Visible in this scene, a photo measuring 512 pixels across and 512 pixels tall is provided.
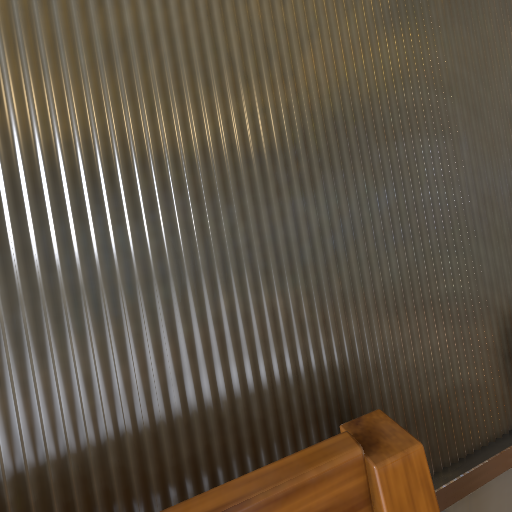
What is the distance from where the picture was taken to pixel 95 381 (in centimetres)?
20.2

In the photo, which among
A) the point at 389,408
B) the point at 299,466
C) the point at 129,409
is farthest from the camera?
the point at 389,408

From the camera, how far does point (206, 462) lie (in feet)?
0.720

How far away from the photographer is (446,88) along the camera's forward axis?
1.087ft

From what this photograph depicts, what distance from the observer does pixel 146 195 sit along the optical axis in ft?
0.713

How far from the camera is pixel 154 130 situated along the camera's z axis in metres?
0.223

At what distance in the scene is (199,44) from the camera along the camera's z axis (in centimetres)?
23.8

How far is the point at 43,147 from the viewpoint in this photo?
19.7 cm

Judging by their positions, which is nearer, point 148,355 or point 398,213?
point 148,355

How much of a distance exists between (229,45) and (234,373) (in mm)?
382

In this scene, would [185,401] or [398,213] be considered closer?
[185,401]

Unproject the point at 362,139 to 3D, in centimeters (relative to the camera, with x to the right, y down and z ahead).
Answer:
(14.7, -16.0, 28.8)

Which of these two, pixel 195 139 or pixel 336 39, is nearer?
pixel 195 139

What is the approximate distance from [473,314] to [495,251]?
0.115m

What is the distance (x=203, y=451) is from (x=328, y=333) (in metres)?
0.187

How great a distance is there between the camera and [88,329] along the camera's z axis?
201 mm

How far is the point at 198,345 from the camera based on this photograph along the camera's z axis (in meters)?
0.225

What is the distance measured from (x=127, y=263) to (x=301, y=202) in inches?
8.12

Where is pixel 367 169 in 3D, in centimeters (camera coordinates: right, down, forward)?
(15.4, -11.9, 28.8)

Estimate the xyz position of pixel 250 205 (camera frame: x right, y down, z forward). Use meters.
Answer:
(-0.006, -0.059, 0.244)

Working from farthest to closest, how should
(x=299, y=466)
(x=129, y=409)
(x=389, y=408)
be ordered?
1. (x=389, y=408)
2. (x=129, y=409)
3. (x=299, y=466)

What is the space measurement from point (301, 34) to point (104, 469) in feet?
1.767

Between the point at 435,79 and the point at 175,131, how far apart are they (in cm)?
40.8
